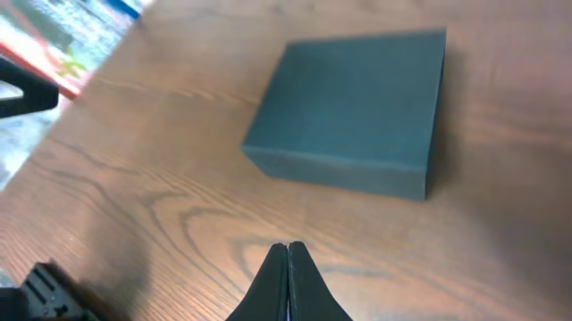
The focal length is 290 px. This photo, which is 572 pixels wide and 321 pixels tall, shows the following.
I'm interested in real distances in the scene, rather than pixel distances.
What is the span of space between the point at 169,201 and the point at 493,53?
51.4cm

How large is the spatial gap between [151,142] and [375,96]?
0.44 meters

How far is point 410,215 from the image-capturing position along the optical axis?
32.0 centimetres

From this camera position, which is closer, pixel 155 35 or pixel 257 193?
pixel 257 193

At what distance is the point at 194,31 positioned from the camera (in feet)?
2.34

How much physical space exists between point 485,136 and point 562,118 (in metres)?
0.07

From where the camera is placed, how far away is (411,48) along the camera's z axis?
0.32 metres

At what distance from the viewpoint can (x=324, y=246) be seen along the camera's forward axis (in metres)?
0.34

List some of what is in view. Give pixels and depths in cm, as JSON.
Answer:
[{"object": "box", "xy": [352, 112], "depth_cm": 30.7}]

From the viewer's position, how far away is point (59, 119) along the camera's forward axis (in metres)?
0.78

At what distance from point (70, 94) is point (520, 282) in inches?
40.65

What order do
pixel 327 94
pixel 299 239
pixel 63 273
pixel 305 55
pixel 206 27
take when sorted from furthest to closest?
pixel 206 27 → pixel 63 273 → pixel 305 55 → pixel 299 239 → pixel 327 94

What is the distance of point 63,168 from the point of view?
0.65 metres

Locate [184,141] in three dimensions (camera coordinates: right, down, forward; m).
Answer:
(-0.180, -0.032, 0.529)

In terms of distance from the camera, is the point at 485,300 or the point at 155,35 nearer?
the point at 485,300

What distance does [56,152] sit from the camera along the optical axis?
2.279 feet

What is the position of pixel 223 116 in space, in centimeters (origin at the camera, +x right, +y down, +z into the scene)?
(-10.6, -7.7, 51.9)

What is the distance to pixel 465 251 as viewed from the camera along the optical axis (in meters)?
0.28
